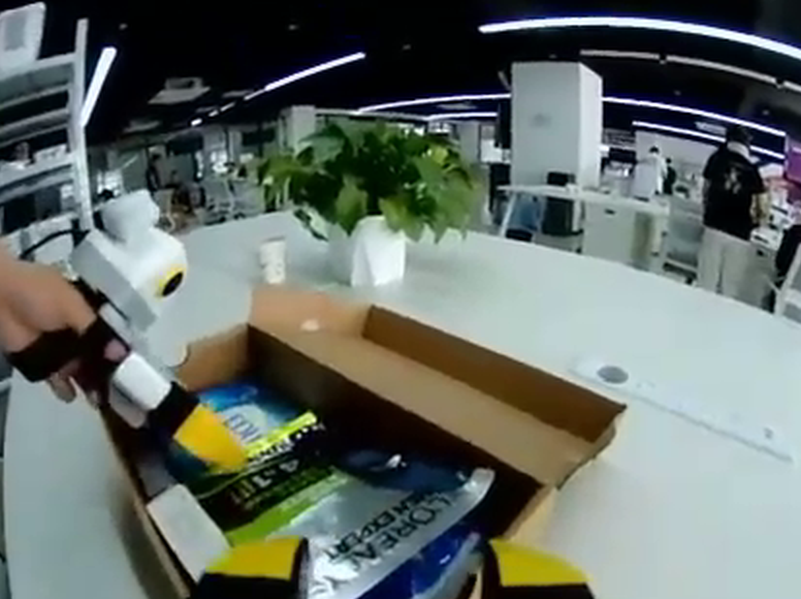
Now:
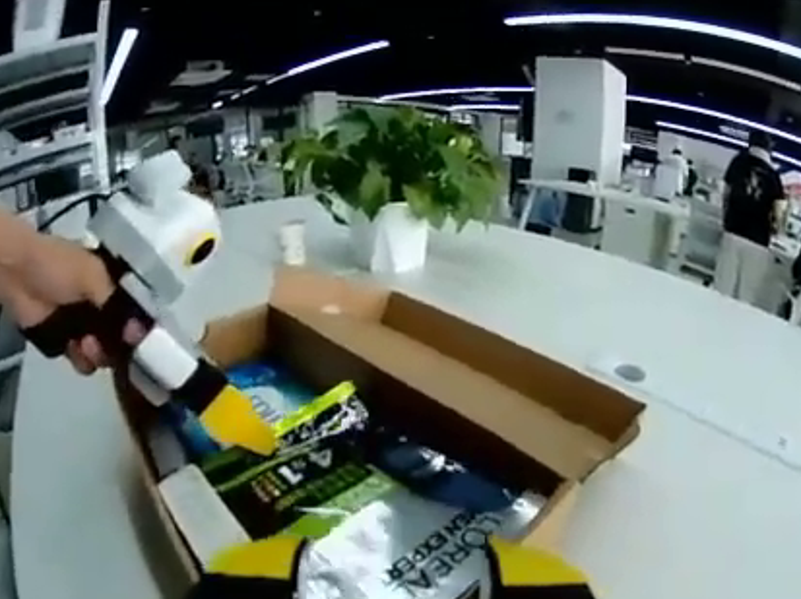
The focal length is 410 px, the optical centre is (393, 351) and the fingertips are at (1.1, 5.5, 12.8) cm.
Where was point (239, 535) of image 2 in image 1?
[224, 548]
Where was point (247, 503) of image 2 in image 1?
[231, 520]
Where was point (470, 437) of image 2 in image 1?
[446, 446]
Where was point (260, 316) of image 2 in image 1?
[240, 336]
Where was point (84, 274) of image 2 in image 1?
[65, 303]
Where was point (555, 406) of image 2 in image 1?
[534, 411]
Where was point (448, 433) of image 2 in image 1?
[425, 443]
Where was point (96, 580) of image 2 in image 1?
out of view
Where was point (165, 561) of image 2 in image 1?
[156, 579]
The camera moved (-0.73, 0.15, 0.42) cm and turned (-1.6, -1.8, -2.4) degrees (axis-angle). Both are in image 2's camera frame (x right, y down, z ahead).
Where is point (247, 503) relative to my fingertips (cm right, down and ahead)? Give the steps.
Match in image 1: (231, 520)
Lens distortion: too large to triangulate
Estimated depth ≈ 18.8 cm
Right of the camera ≈ -7.4 cm
Down from the camera ≈ 7.7 cm
From the fingertips = (right, down, depth) − fingertips = (-7.4, 7.7, 18.8) − (1.1, 5.5, 12.8) = (-8.5, 2.2, 6.0) cm
Between the fingers? no
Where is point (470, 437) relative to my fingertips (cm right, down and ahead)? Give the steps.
Match in image 1: (446, 446)
Lens distortion: small
With the camera's turn undone = (446, 446) rotated by (1.6, 1.8, 2.4) degrees = (455, 437)
Shift in x = 455 − 470 = -15 px
Pixels from centre = 455 − 393 = 62 px
Depth = (focal length × move right − pixels from centre × move ahead) / shift = (410 × (-0.73) − 62 × 0.42) / (-15) = (-299.3 − 26.04) / (-15) = -325.34 / (-15) = 21.7 cm
Right of the camera = (x − centre x) × depth / focal length = (470 − 393) × 21.7 / 410 = 4.1 cm
Down from the camera = (y − centre y) × depth / focal length = (437 − 351) × 21.7 / 410 = 4.6 cm
From the fingertips = (right, down, depth) − fingertips = (4.1, 4.6, 21.7) − (1.1, 5.5, 12.8) = (3.0, -0.9, 8.9) cm
Between the fingers? no
